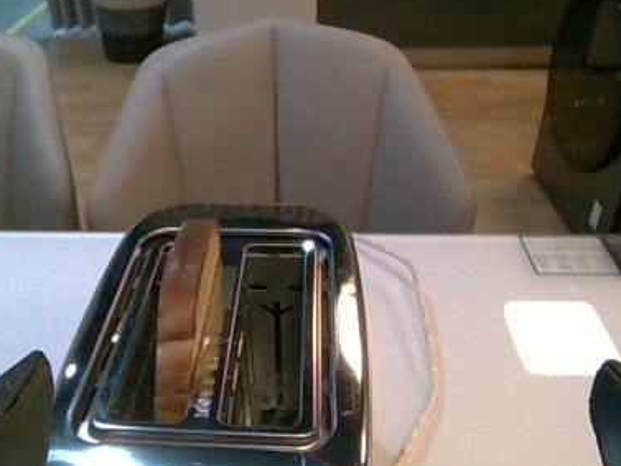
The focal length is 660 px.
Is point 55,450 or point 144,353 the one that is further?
point 144,353

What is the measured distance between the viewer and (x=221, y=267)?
391 millimetres

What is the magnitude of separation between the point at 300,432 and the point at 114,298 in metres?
0.144

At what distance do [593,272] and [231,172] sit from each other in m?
0.473

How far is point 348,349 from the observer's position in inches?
13.30

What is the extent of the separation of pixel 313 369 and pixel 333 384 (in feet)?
0.043

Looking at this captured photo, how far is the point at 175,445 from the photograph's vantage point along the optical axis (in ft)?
0.938

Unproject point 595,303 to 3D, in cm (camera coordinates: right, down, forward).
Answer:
(28.4, 7.1, 67.3)

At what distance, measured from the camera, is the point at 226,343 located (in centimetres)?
34.3

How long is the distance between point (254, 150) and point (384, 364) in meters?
0.426

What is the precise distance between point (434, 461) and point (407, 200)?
42.8 centimetres

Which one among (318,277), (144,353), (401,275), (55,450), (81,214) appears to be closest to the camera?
(55,450)

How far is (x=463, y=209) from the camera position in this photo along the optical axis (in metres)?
0.831

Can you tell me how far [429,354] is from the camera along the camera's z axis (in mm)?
597

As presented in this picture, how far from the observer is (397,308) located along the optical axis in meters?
0.655

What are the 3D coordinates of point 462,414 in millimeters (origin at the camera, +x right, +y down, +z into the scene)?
(123, 148, 545)

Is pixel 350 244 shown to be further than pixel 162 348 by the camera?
Yes

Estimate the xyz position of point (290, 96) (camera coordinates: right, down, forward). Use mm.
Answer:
(-28, -188, 901)

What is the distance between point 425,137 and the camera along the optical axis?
2.804ft

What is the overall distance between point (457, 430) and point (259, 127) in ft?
1.706

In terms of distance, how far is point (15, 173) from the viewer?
0.908 m

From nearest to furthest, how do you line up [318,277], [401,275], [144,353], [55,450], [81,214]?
[55,450] < [144,353] < [318,277] < [401,275] < [81,214]

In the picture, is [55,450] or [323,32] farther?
[323,32]
